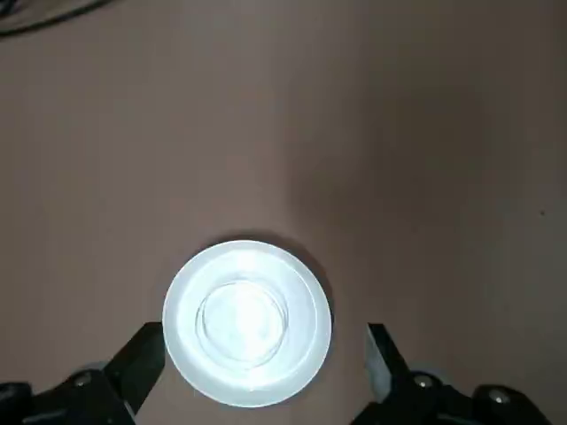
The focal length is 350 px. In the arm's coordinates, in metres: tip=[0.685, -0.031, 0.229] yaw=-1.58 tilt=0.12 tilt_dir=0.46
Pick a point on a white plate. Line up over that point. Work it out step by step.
White plate: at (246, 313)
Where the gripper would land: (291, 259)
Gap right in the picture: about -0.051 m
Gap up in the picture: about -0.063 m
Picture right, in the arm's axes = (cos(yaw), sin(yaw)) = (cos(-1.58), sin(-1.58)) = (-0.009, -1.000)
Picture up, in the arm's axes = (-sin(yaw), cos(yaw)) = (1.000, -0.009)
Move = gap right * picture right + gap up * picture up = -0.051 * (-0.009, -1.000) + (-0.063) * (1.000, -0.009) = (-0.063, 0.052) m
Target = tip + move = (0.685, -0.031) + (-0.063, 0.052) = (0.622, 0.021) m
Distance to move = sqrt((-0.063)^2 + 0.052^2) = 0.082 m
Lined up already (within 0.02 m)? 0.082 >= 0.02, so no
